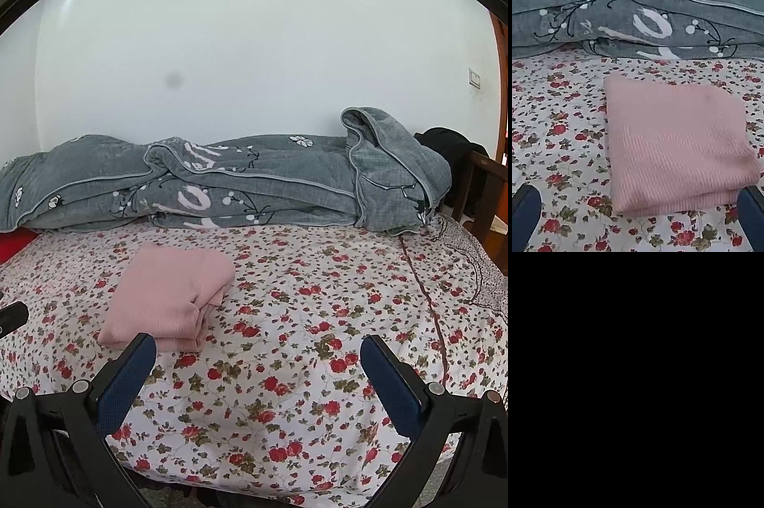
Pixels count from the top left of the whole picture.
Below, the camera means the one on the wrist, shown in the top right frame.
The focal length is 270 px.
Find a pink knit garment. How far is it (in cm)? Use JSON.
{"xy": [678, 148], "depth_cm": 34.2}
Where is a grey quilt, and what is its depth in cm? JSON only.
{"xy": [599, 8], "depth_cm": 59.2}
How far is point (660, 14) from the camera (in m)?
0.612
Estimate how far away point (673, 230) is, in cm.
30.2
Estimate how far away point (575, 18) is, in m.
0.595
